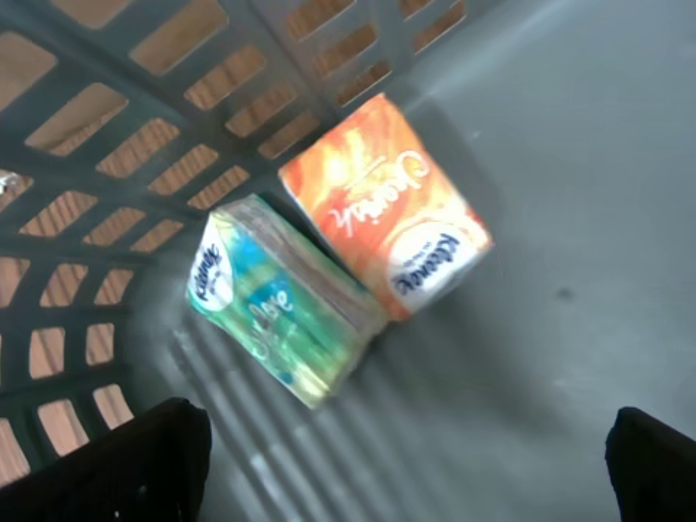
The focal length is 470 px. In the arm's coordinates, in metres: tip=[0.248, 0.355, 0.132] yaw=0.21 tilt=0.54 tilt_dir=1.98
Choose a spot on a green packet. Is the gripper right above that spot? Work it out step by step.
Green packet: pixel (268, 289)
Going straight down, the gripper lands at: (432, 358)
Offset right in the image ≈ -0.056 m
Offset up in the image ≈ 0.028 m
Image right, in the arm's axes = (cos(yaw), sin(yaw)) = (cos(0.21), sin(0.21)) = (0.978, 0.208)
Image up, in the arm's axes = (-sin(yaw), cos(yaw)) = (-0.208, 0.978)
Move = offset right × image right + offset up × image up = -0.056 × (0.978, 0.208) + 0.028 × (-0.208, 0.978) = (-0.061, 0.016) m
New position = tip + move = (0.248, 0.355) + (-0.061, 0.016) = (0.187, 0.371) m
Length of the move = √((-0.061)² + 0.016²) = 0.063 m
Lined up (within 0.02 m)? 0.063 ≥ 0.02, so no
